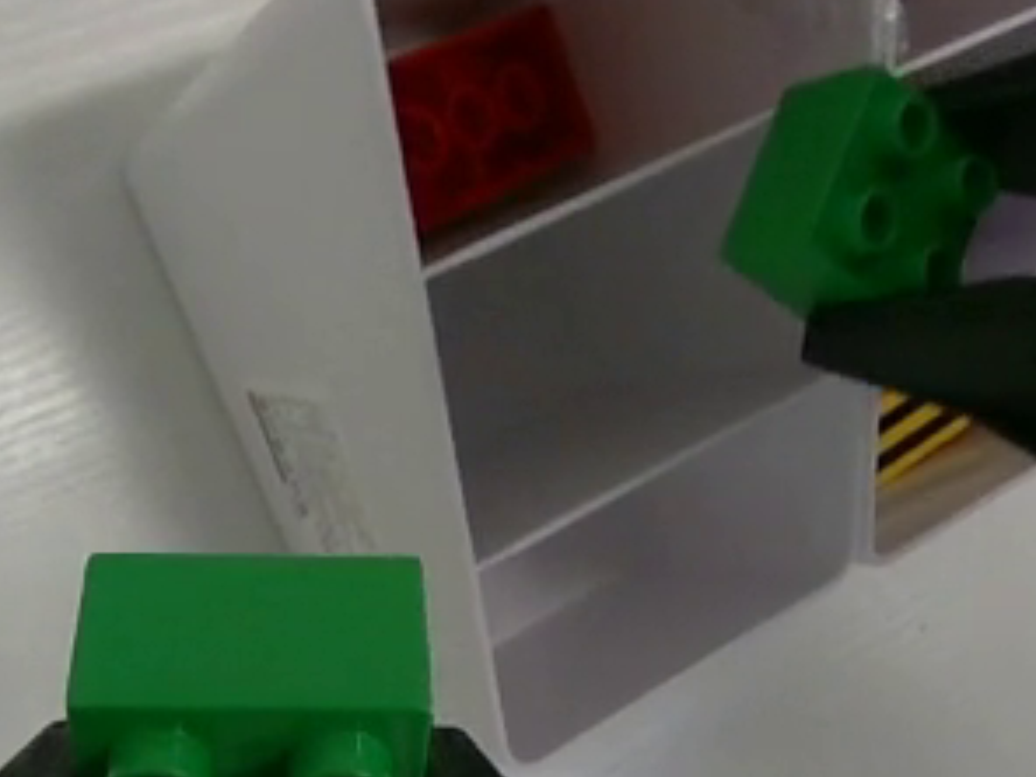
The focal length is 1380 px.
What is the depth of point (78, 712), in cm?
11.6
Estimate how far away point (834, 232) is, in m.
0.209
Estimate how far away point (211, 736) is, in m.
0.117
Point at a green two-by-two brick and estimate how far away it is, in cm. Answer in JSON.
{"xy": [862, 204], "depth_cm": 20.8}
